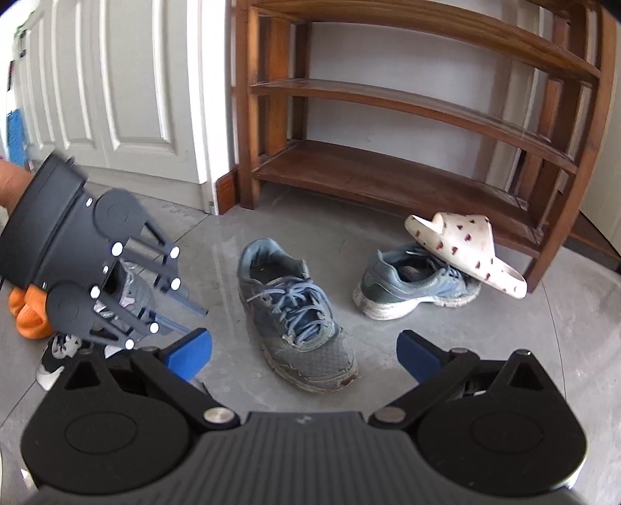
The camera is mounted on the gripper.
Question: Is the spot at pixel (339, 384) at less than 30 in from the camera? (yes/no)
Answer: Yes

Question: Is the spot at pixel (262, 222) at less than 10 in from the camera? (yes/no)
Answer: No

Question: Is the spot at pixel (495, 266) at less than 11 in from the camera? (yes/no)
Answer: No

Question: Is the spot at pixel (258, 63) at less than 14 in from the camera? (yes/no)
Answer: No

